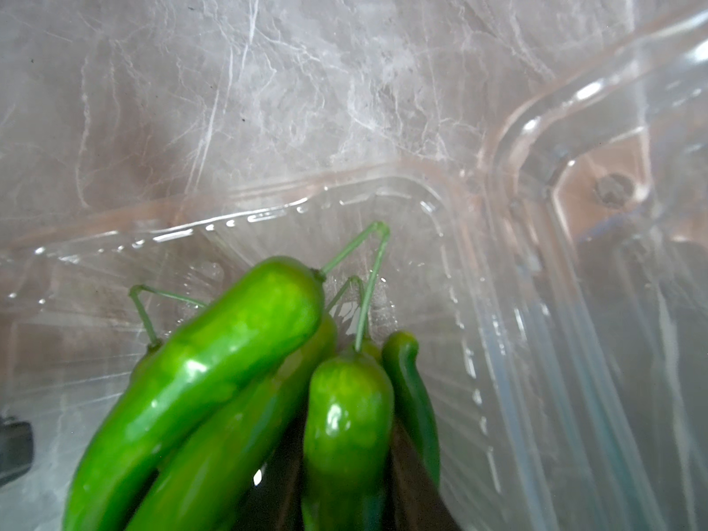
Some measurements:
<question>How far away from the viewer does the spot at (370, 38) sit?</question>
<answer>Around 15.6 centimetres.</answer>
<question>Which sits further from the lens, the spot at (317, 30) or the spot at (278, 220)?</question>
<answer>the spot at (317, 30)</answer>
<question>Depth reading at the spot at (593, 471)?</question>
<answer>It's 11.4 centimetres away.</answer>
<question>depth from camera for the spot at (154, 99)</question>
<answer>The spot at (154, 99) sits about 15.1 centimetres away.</answer>
